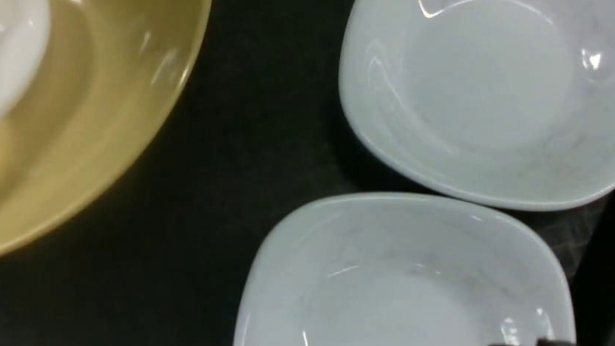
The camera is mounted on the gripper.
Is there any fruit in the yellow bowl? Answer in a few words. No, no fruit visible.
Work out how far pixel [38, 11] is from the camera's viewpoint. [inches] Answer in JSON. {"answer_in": 10.9}
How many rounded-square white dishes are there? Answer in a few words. Two white dishes.
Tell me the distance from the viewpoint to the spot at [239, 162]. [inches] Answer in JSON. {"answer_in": 11.4}
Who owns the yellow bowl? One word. Unknown
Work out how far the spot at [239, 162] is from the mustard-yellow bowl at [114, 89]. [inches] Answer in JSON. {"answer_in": 2.4}
